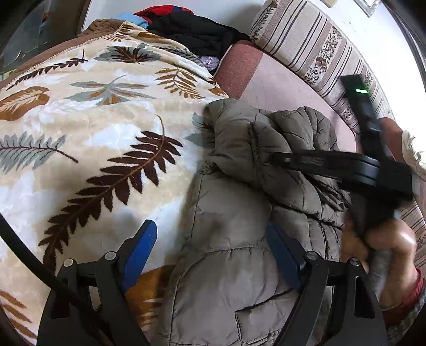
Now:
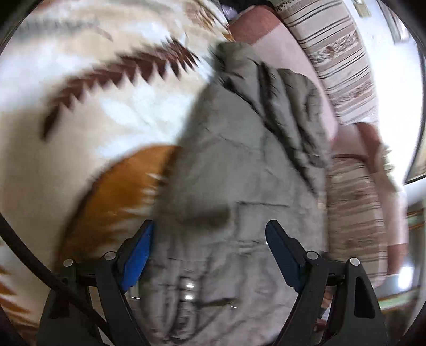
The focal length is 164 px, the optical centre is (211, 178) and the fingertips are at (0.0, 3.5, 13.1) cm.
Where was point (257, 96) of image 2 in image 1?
[251, 170]
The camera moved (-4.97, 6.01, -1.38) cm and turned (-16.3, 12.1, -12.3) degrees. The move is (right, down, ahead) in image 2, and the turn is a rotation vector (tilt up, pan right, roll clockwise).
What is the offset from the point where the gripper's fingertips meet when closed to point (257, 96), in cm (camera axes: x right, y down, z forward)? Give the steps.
Match in image 1: (251, 170)
Lens distortion: too large to triangulate
Depth ≈ 21.1 cm
Right of the camera ≈ 6.7 cm
Down from the camera ≈ -11.9 cm
Offset = (right, down, depth) − fingertips = (6.7, -11.9, 21.1) − (0.0, 3.5, 13.1) = (6.7, -15.4, 8.0) cm
Is that point where the fingertips would close? no
